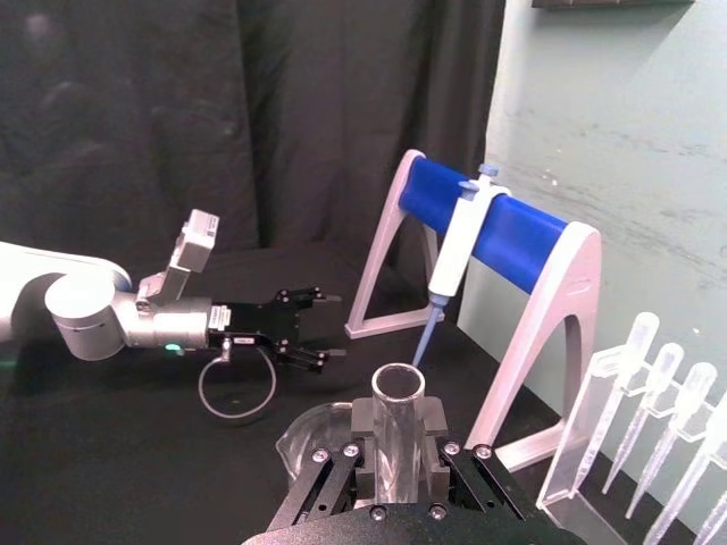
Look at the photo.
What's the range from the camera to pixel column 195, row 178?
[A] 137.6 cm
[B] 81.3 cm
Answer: B
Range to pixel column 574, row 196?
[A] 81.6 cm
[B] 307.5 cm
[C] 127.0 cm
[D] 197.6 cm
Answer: A
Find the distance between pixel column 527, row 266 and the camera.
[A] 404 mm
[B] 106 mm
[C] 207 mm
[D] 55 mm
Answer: A
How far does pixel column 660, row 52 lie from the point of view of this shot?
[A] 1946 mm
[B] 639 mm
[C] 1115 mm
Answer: B
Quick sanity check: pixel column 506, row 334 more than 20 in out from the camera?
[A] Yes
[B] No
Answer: A
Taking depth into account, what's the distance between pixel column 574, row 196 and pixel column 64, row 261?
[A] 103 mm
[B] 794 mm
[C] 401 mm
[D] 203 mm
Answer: B
